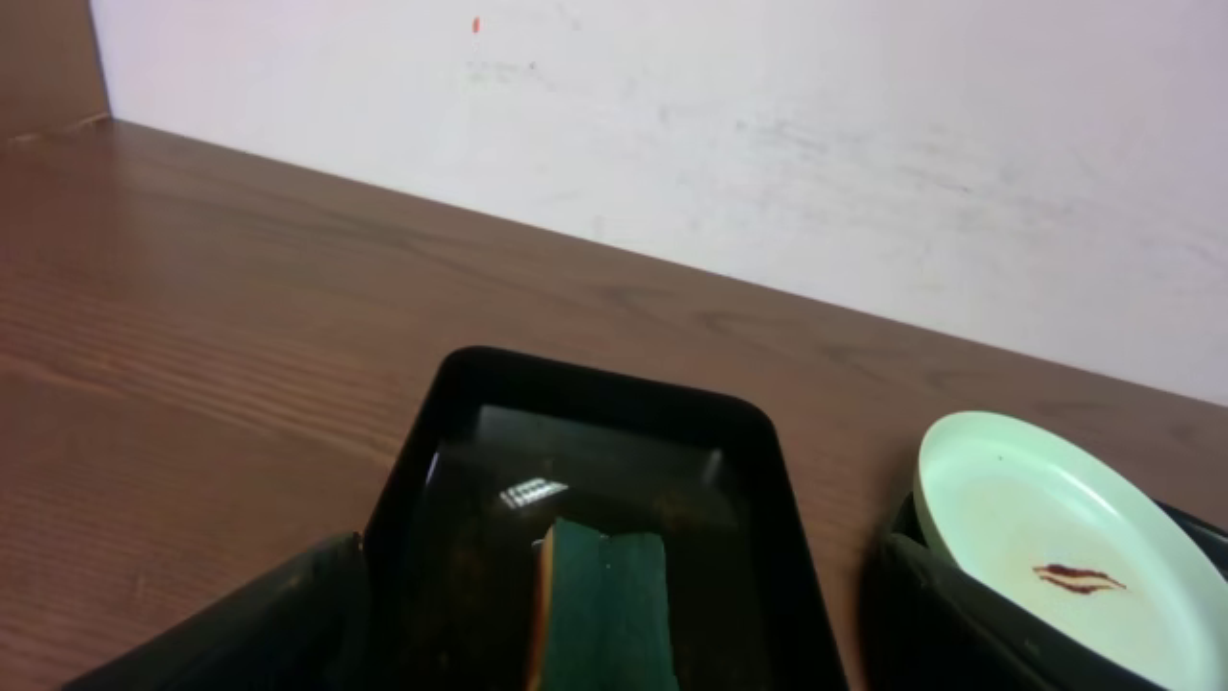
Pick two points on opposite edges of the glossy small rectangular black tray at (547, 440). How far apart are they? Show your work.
True span ≈ 19.2 cm
Opposite edges: (373, 518), (799, 518)
Apparent span = 799 − 373 = 426 px
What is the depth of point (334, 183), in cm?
59.4
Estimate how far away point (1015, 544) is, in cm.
34.5
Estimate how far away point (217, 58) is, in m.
0.571
